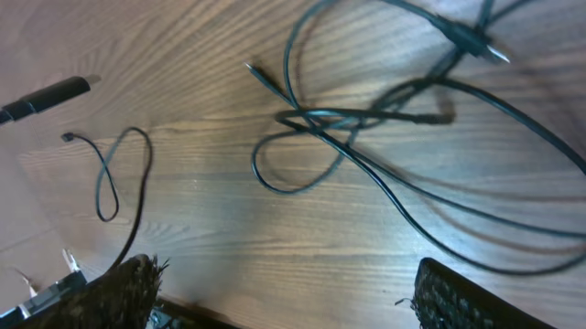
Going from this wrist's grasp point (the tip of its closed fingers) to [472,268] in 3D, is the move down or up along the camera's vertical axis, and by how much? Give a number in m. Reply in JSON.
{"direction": "down", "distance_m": 0.056}

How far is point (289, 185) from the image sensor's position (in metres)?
0.325

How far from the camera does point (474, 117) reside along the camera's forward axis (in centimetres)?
21.0

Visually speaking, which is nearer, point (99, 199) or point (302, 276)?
point (302, 276)

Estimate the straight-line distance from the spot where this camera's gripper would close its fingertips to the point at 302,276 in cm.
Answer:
30.0

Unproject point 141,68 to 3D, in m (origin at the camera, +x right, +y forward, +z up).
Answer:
(-0.190, 0.376, 0.120)

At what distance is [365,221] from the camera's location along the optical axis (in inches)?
11.52

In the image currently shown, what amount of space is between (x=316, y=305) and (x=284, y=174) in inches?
7.37

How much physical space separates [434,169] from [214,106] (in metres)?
0.235

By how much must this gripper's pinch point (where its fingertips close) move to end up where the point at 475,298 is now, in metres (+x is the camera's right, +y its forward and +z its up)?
(0.043, -0.026, 0.003)

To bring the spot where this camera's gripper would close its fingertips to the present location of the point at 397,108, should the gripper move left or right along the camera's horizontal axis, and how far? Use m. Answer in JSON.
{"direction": "right", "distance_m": 0.085}

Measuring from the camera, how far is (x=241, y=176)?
0.360 m

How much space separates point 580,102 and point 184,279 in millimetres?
584

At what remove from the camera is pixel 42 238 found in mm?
853

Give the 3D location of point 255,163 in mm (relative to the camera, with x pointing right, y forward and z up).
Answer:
(-40, 339, 0)

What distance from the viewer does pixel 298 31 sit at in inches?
9.92

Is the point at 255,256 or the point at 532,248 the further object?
the point at 255,256

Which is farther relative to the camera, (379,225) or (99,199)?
(99,199)

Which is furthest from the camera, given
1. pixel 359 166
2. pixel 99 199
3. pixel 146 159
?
pixel 99 199

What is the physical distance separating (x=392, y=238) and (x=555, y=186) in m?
0.131

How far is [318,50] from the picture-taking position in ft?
0.818

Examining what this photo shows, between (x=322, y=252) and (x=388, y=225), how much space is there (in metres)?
0.092

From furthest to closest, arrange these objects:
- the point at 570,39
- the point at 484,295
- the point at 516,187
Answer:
the point at 516,187 > the point at 570,39 > the point at 484,295

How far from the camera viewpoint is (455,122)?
217 millimetres

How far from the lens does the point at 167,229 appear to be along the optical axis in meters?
0.510

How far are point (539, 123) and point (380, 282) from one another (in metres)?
0.206

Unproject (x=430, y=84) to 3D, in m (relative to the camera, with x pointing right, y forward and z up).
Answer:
(0.103, 0.216, 0.058)
